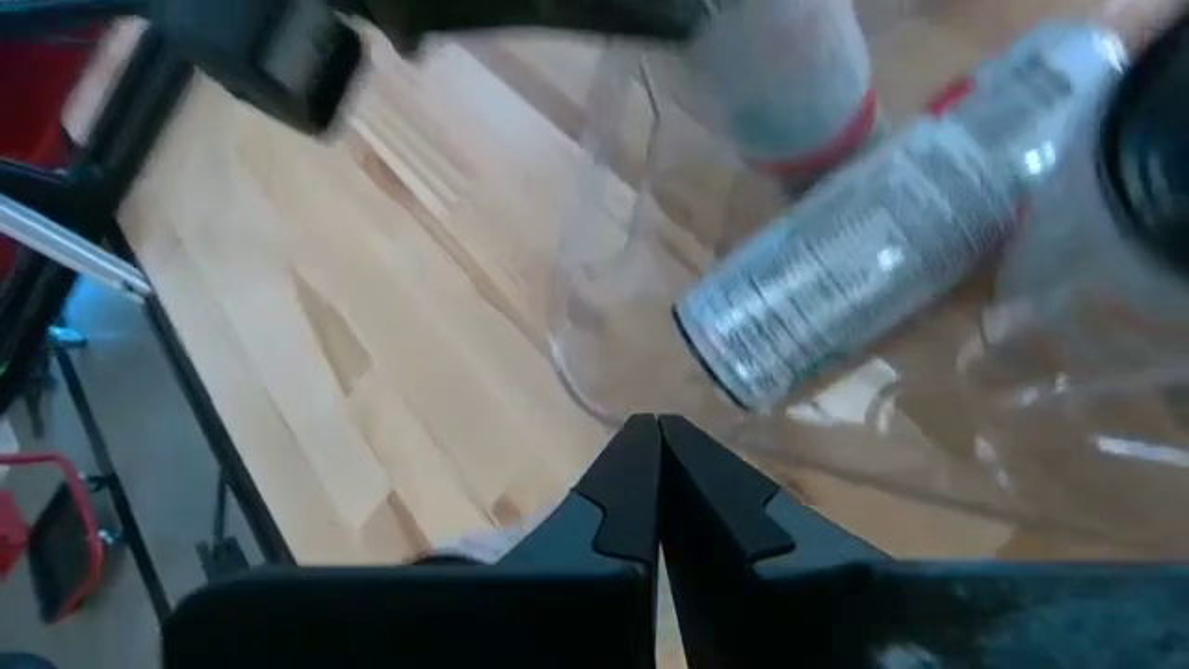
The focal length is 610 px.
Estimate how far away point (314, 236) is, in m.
0.419
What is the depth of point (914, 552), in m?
0.231
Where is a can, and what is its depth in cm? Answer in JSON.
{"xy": [894, 229], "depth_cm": 19.0}
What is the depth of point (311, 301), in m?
0.412
